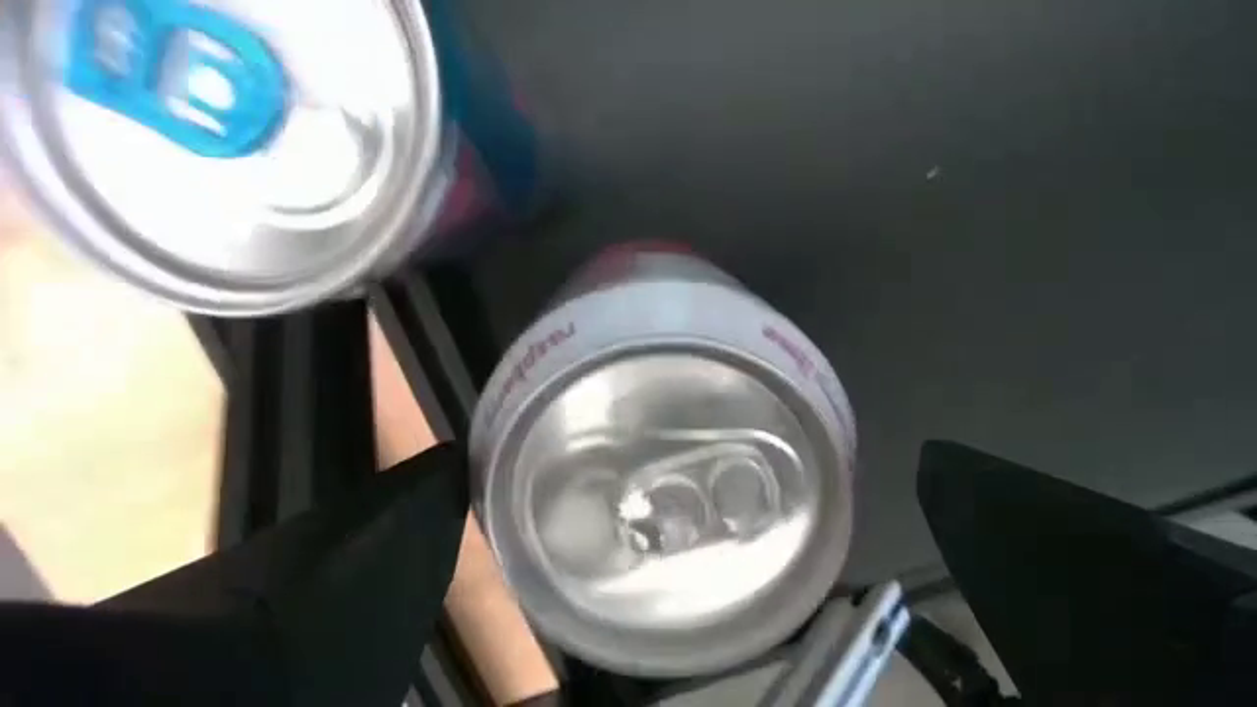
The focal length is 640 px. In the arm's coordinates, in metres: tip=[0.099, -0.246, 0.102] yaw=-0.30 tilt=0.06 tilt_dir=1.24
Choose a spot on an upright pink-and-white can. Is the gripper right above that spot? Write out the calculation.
Upright pink-and-white can: pixel (658, 499)
Going straight down, the gripper lands at: (692, 471)
Offset right in the image ≈ -0.007 m
Offset up in the image ≈ 0.004 m
Image right, in the arm's axes = (cos(yaw), sin(yaw)) = (cos(-0.30), sin(-0.30)) = (0.955, -0.296)
Image up, in the arm's axes = (-sin(yaw), cos(yaw)) = (0.296, 0.955)
Move = offset right × image right + offset up × image up = -0.007 × (0.955, -0.296) + 0.004 × (0.296, 0.955) = (-0.006, 0.006) m
Target = tip + move = (0.099, -0.246) + (-0.006, 0.006) = (0.093, -0.240) m
Length of the move = √((-0.006)² + 0.006²) = 0.008 m
Lined up (within 0.02 m)? 0.008 < 0.02, so yes
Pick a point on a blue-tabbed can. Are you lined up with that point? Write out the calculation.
Blue-tabbed can: pixel (217, 136)
Going straight down, the gripper lands at: (692, 471)
Offset right in the image ≈ -0.056 m
Offset up in the image ≈ 0.054 m
Image right, in the arm's axes = (cos(yaw), sin(yaw)) = (cos(-0.30), sin(-0.30)) = (0.955, -0.296)
Image up, in the arm's axes = (-sin(yaw), cos(yaw)) = (0.296, 0.955)
Move = offset right × image right + offset up × image up = -0.056 × (0.955, -0.296) + 0.054 × (0.296, 0.955) = (-0.037, 0.068) m
Target = tip + move = (0.099, -0.246) + (-0.037, 0.068) = (0.062, -0.178) m
Length of the move = √((-0.037)² + 0.068²) = 0.077 m
Lined up (within 0.02 m)? 0.077 ≥ 0.02, so no
